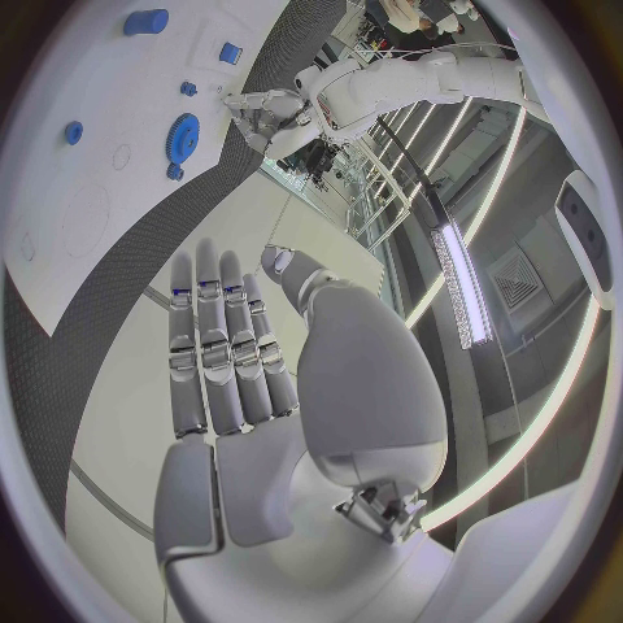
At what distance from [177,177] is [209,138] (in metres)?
0.099

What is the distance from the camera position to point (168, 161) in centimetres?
16.0

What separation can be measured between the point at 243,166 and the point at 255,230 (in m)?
0.746

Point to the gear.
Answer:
(183, 134)

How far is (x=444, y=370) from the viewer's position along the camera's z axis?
152.1 cm

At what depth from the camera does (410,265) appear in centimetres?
229.5

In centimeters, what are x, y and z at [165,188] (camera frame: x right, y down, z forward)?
(-21.1, -14.7, 18.7)

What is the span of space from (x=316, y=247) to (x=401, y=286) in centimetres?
164.3

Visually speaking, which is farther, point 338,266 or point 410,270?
point 410,270

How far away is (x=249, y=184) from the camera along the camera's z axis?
1.171 m

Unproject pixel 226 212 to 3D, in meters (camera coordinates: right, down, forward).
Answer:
(-0.573, -0.569, 1.113)

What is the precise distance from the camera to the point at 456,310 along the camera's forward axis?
1.443 ft

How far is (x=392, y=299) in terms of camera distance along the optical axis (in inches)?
89.50

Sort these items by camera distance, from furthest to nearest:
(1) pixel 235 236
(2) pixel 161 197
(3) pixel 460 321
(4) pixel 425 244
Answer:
(4) pixel 425 244
(1) pixel 235 236
(3) pixel 460 321
(2) pixel 161 197

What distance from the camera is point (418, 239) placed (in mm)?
2275

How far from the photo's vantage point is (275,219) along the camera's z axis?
1.235 meters

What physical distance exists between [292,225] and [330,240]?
11.81 inches

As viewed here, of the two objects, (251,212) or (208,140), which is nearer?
(208,140)
